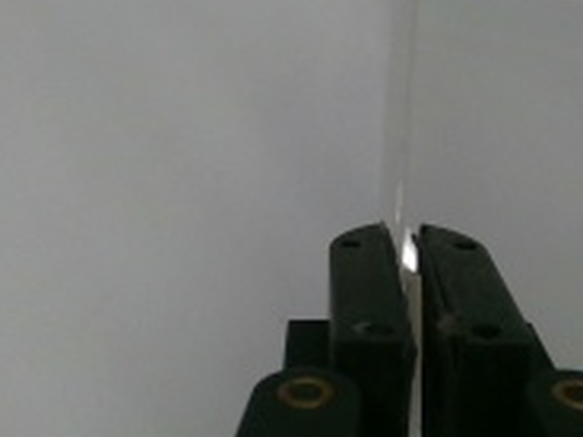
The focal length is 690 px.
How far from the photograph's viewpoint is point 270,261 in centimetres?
14.7

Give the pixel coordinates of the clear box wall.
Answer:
(581,137)

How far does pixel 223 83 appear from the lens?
6.46 inches

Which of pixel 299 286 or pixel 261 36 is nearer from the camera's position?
pixel 299 286

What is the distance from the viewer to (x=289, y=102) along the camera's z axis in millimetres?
163

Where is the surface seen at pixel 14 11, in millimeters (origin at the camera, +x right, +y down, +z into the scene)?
(-67, -50, 170)

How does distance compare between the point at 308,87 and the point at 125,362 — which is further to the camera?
the point at 308,87

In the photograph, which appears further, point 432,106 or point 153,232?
point 432,106

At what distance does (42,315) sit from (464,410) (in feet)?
0.314

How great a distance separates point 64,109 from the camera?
0.525ft

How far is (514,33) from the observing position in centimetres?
18.2

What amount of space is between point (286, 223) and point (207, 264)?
19 mm

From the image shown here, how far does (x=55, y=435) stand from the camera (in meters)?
0.131

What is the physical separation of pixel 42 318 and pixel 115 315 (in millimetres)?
14

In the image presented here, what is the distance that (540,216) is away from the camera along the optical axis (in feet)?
0.542

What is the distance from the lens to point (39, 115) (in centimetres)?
15.9

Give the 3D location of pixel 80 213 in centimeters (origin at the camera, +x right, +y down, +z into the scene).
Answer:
(-4.5, -0.1, 15.0)

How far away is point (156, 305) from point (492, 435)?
0.277ft
